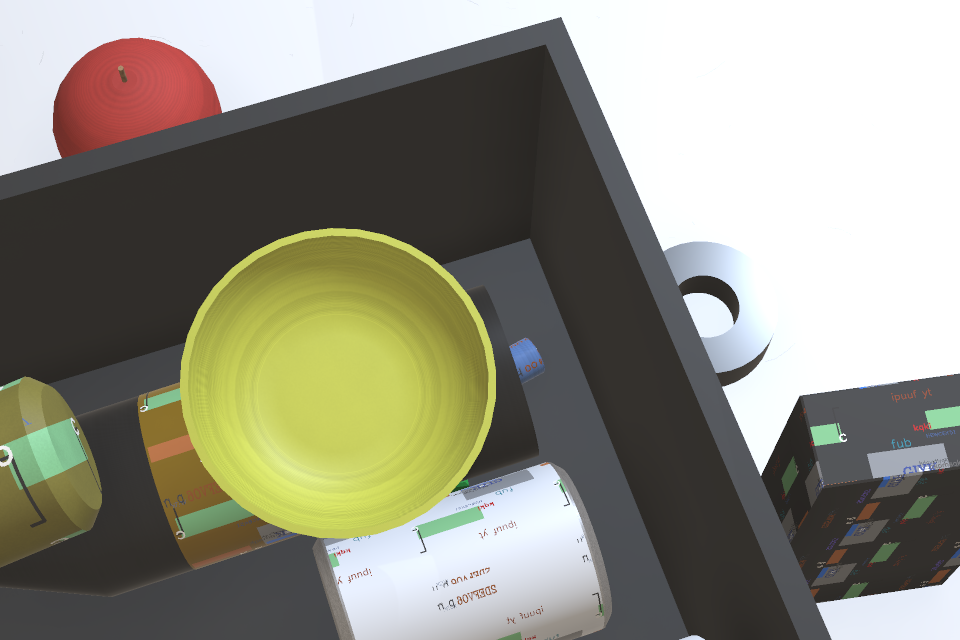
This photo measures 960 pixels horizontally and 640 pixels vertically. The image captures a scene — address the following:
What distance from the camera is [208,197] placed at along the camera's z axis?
69.4 centimetres

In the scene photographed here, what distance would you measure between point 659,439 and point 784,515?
60 mm

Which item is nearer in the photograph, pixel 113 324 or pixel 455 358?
pixel 455 358

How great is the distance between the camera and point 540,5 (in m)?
0.889

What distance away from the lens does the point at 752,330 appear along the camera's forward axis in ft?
2.597

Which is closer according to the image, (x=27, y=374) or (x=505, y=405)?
(x=505, y=405)

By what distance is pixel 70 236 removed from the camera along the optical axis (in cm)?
68.5

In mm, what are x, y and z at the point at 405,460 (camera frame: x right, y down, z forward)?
(-29, 55, 668)

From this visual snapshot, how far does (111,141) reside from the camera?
778mm

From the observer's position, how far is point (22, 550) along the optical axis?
63.2 cm

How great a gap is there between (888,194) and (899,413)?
25.6cm

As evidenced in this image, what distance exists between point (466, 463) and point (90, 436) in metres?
0.156

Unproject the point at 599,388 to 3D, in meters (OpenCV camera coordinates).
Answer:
(0.054, 0.031, 0.775)

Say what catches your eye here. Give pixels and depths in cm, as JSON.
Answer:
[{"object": "bowl", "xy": [338, 383], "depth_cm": 67.5}]

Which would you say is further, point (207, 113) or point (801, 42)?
point (801, 42)

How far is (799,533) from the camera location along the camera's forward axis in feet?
2.131

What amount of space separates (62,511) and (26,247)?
11.9 centimetres

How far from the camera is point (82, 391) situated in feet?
2.600
